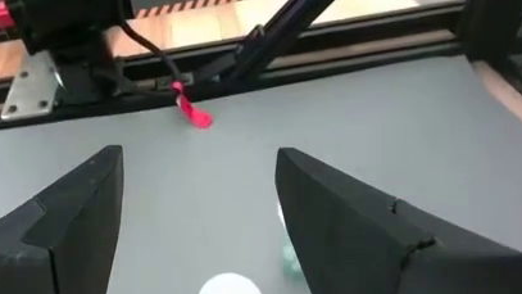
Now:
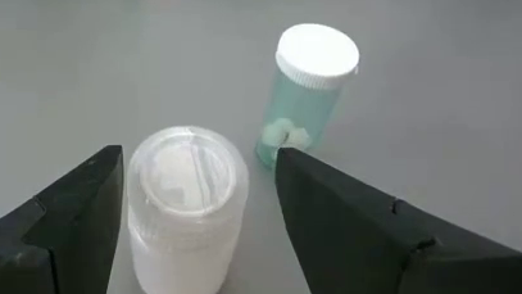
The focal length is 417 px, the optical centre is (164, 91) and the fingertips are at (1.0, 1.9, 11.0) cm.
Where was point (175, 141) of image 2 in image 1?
[215, 276]
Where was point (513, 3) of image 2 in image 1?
[477, 107]
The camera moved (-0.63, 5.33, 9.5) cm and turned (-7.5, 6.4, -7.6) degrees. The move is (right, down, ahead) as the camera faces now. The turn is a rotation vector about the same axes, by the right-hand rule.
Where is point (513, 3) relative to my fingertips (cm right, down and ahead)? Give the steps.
Match in image 1: (477, 107)
Lens distortion: small
Corrected for the turn = (477, 107) rotated by (7.5, -6.4, 7.6) degrees = (408, 89)
Parallax in x = 408 - 513 = -105 px
Pixels from centre = 408 - 164 = 244 px
Depth = (focal length × move right - pixels from centre × move ahead) / parallax = (417 × (-0.63) - 244 × 9.5) / (-105) = (-262.71 - 2318) / (-105) = -2580.71 / (-105) = 24.6 cm
Right of the camera ≈ 21.0 cm
Down from the camera ≈ -5.3 cm
Offset = (right, down, depth) - fingertips = (21.0, -5.3, 24.6) - (1.0, 1.9, 11.0) = (20.0, -7.2, 13.6) cm
Between the fingers? no
